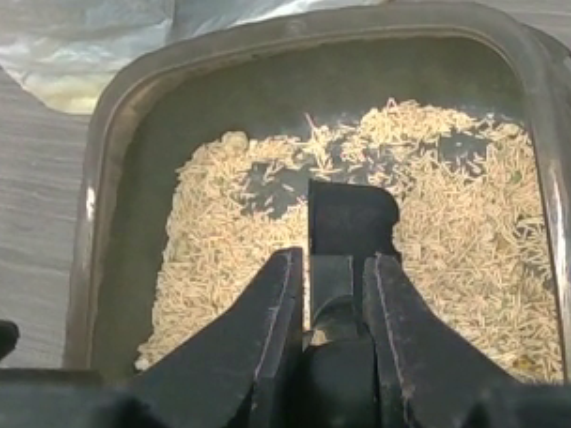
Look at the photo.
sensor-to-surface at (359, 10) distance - 12.7 inches.
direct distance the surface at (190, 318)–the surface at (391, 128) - 6.0 inches.
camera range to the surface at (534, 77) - 11.0 inches.
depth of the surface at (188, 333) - 16.3 inches.
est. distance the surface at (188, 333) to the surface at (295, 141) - 4.9 inches.
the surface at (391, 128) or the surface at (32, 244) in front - The surface at (391, 128).
